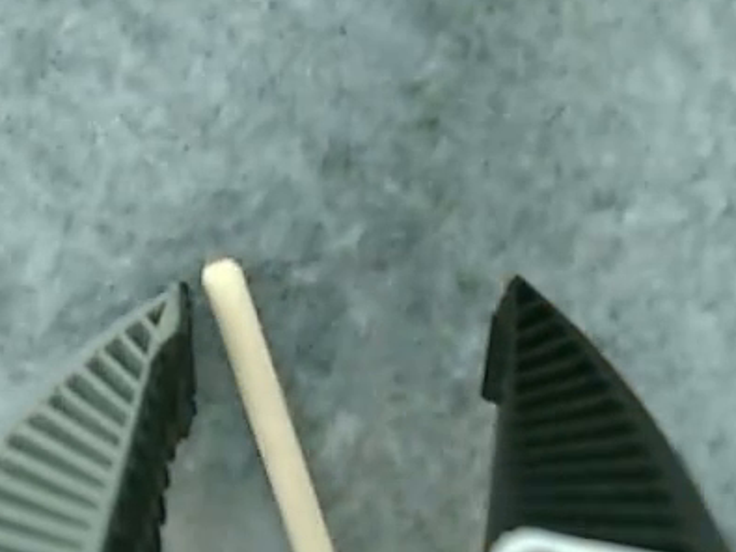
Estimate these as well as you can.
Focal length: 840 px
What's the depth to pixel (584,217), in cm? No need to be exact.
Close to 15 cm.
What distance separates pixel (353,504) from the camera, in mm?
Its depth is about 141 mm.
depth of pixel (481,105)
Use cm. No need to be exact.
That's 14 cm.
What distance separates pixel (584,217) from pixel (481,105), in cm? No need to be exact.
Around 3 cm.
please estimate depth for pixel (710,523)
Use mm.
Maybe 89 mm.
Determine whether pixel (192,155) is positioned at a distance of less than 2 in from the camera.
no
